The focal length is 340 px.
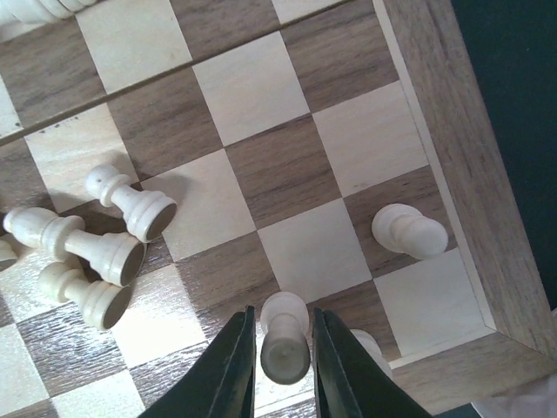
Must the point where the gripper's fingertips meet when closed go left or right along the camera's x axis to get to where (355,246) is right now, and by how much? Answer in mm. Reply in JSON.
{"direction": "right", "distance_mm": 24}

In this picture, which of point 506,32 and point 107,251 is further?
point 506,32

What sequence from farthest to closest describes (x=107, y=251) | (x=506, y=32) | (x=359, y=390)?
(x=506, y=32) → (x=107, y=251) → (x=359, y=390)

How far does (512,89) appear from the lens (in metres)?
0.133

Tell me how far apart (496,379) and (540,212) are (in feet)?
0.225

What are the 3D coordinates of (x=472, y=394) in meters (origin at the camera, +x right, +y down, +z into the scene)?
(0.069, 0.065, 0.119)

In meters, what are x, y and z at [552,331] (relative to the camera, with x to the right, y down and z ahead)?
(0.096, 0.042, 0.116)

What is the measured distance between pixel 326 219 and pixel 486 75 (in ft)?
0.292

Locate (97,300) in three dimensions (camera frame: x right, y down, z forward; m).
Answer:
(-0.054, 0.028, 0.103)

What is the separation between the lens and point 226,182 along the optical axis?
11.3cm

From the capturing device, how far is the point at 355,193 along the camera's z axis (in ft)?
0.371

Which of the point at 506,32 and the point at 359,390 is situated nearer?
the point at 359,390

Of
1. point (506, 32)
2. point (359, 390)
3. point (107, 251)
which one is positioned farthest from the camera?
point (506, 32)

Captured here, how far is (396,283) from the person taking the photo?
0.379ft

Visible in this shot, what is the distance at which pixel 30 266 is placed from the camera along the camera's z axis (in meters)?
0.116

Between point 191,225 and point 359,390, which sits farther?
point 191,225

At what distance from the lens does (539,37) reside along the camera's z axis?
0.131 m

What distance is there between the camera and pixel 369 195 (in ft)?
0.371

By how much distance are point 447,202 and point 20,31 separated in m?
0.151

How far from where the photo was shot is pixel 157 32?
0.110 metres

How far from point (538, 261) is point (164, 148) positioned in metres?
0.153

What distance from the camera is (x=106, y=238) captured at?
0.342 feet

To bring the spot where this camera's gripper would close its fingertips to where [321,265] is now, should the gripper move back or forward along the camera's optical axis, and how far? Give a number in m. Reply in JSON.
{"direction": "forward", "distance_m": 0.020}

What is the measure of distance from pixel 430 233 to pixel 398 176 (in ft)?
0.100

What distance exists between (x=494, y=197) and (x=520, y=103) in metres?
0.050

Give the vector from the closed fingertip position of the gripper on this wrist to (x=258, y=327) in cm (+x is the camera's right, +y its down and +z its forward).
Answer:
(-0.9, 0.7, 2.1)

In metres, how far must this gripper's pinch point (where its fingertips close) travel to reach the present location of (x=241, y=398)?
0.029
